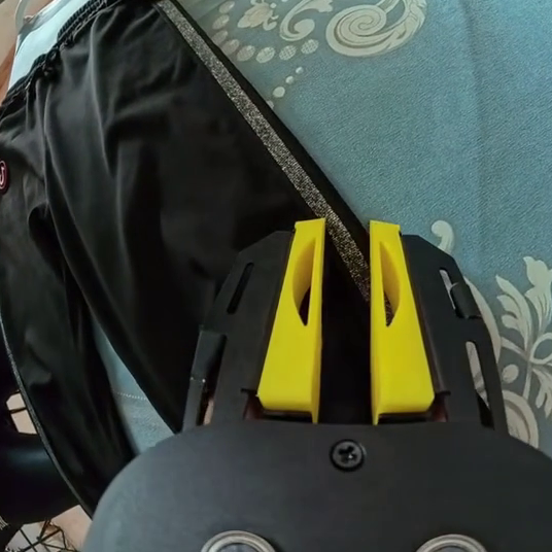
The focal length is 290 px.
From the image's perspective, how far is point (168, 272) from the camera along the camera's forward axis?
270 millimetres

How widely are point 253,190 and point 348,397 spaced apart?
0.596ft

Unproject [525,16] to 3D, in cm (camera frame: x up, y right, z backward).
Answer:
(25.5, 23.3, -13.1)

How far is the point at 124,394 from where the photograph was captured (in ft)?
1.043

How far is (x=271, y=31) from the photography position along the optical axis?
9.31 inches

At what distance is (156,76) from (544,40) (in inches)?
16.63

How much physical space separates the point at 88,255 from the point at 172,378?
0.161m

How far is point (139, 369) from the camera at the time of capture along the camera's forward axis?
0.945 feet

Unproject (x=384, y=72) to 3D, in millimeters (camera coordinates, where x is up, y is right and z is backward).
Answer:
(175, 87, -196)

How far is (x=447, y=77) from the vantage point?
175 millimetres

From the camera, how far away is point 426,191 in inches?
7.50

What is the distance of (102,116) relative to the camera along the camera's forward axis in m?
0.298

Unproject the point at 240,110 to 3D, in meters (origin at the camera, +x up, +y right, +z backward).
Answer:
(0.147, -0.039, -0.237)

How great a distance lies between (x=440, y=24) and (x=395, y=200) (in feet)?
0.614

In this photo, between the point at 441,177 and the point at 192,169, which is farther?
the point at 192,169

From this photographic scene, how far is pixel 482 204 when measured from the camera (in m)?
0.174

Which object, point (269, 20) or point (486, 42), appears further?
point (269, 20)

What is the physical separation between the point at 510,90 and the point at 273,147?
0.708 ft

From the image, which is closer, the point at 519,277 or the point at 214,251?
the point at 519,277

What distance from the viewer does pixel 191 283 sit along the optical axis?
261 millimetres

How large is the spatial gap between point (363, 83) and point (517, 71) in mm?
147
